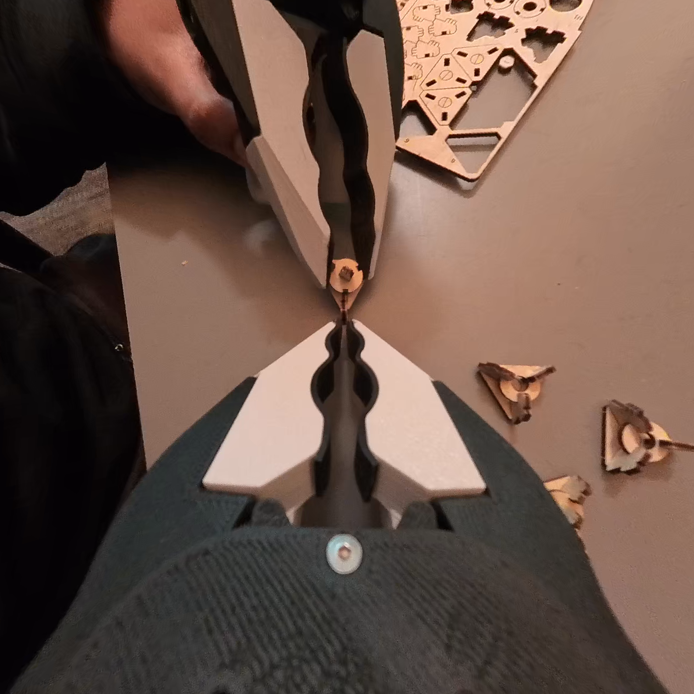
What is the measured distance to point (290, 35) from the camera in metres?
0.109

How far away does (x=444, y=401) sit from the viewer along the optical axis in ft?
0.283

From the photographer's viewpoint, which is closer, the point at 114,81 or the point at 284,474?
the point at 284,474

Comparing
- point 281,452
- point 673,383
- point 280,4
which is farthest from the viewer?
point 673,383

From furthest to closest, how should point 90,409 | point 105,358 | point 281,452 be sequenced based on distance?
point 105,358, point 90,409, point 281,452

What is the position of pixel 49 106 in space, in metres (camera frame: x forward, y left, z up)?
(0.166, 0.166, 0.134)

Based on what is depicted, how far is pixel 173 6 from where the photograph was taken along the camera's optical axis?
0.416 feet

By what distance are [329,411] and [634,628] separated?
0.158 meters

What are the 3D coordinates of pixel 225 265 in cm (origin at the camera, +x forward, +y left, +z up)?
(18.5, 7.5, 5.1)

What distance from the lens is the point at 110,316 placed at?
277 mm

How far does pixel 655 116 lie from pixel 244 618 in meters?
0.274

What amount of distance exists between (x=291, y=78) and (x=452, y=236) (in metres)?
0.105

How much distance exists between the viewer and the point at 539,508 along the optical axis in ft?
0.198

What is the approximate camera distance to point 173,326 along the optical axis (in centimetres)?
18.2

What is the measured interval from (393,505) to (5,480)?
237 mm

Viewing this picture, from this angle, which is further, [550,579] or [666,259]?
[666,259]

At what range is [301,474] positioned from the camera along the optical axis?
6.8 centimetres

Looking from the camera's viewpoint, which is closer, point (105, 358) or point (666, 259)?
point (666, 259)

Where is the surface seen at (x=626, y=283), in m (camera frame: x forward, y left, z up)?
(0.149, -0.141, 0.032)

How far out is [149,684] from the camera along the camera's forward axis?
0.037 metres

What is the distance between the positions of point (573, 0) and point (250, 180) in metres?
0.231

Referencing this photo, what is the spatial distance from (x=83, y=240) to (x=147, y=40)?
1.039ft

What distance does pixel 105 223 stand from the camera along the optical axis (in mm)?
1108
